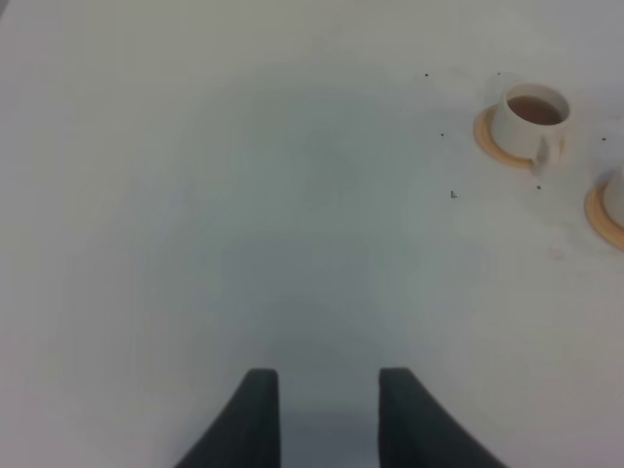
The spot at pixel (437,22) is further than the spot at pixel (257,296) by how much (mm)? A rough figure will do. Format: JSON Answer: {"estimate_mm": 170}
Where along the depth axis is the spot at pixel (7,413), counting from the camera (mm)? A rough figure will do. Format: JSON Answer: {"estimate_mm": 351}
Camera distance of the spot at pixel (437,226) (mm)? A rough figure will do. Format: JSON Answer: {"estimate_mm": 435}
